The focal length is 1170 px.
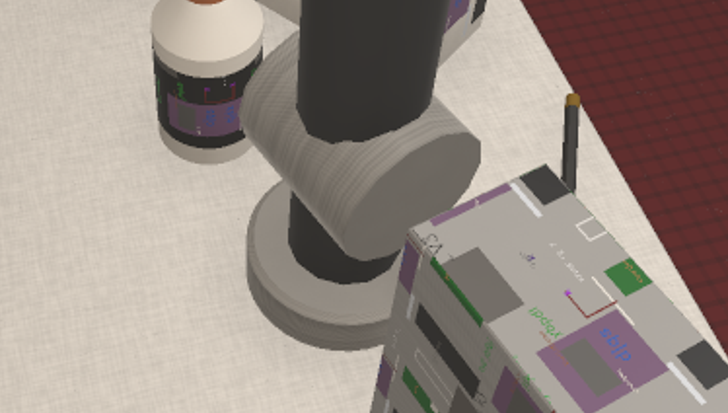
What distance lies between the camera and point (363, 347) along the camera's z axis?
2.025 feet

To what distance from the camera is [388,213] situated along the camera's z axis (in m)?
0.534

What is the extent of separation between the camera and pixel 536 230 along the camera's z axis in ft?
1.413

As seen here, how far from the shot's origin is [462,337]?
42.5 centimetres
